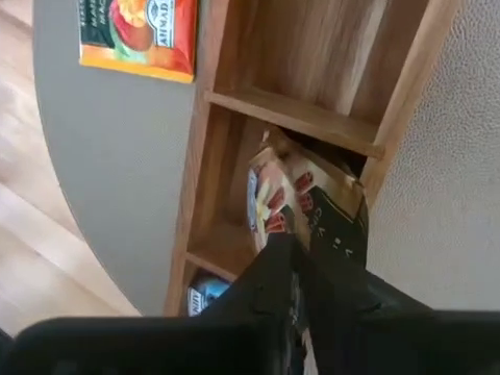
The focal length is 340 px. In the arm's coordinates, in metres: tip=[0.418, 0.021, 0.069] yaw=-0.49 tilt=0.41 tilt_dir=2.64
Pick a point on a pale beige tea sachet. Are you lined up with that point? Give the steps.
Pale beige tea sachet: at (281, 192)
Where the gripper would land: (343, 181)
Gap right in the image: about -0.012 m
Gap up in the image: about 0.012 m, after correcting for the viewing angle (in raw pixels, the point is below the landing spot)
Image right, in the arm's axes = (cos(yaw), sin(yaw)) = (cos(-0.49), sin(-0.49)) = (0.882, -0.471)
Image up, in the arm's axes = (-sin(yaw), cos(yaw)) = (0.471, 0.882)
Move = gap right * image right + gap up * image up = -0.012 * (0.882, -0.471) + 0.012 * (0.471, 0.882) = (-0.005, 0.016) m
Target = tip + move = (0.418, 0.021) + (-0.005, 0.016) = (0.413, 0.037) m
Length of the move = sqrt((-0.005)^2 + 0.016^2) = 0.017 m
Lined up (within 0.02 m)? 0.017 < 0.02, so yes
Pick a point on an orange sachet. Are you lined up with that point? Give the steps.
Orange sachet: at (138, 36)
Where the gripper would land: (343, 181)
Gap right in the image: about -0.115 m
Gap up in the image: about 0.070 m
Image right, in the arm's axes = (cos(yaw), sin(yaw)) = (cos(-0.49), sin(-0.49)) = (0.882, -0.471)
Image up, in the arm's axes = (-sin(yaw), cos(yaw)) = (0.471, 0.882)
Move = gap right * image right + gap up * image up = -0.115 * (0.882, -0.471) + 0.070 * (0.471, 0.882) = (-0.068, 0.116) m
Target = tip + move = (0.418, 0.021) + (-0.068, 0.116) = (0.350, 0.137) m
Length of the move = sqrt((-0.068)^2 + 0.116^2) = 0.134 m
Lined up (within 0.02 m)? 0.134 >= 0.02, so no
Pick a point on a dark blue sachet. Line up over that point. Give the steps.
Dark blue sachet: at (207, 291)
Where the gripper would land: (343, 181)
Gap right in the image: about -0.056 m
Gap up in the image: about -0.052 m
Image right, in the arm's axes = (cos(yaw), sin(yaw)) = (cos(-0.49), sin(-0.49)) = (0.882, -0.471)
Image up, in the arm's axes = (-sin(yaw), cos(yaw)) = (0.471, 0.882)
Move = gap right * image right + gap up * image up = -0.056 * (0.882, -0.471) + (-0.052) * (0.471, 0.882) = (-0.074, -0.019) m
Target = tip + move = (0.418, 0.021) + (-0.074, -0.019) = (0.344, 0.002) m
Length of the move = sqrt((-0.074)^2 + (-0.019)^2) = 0.076 m
Lined up to begin with (within 0.02 m)? 0.076 >= 0.02, so no
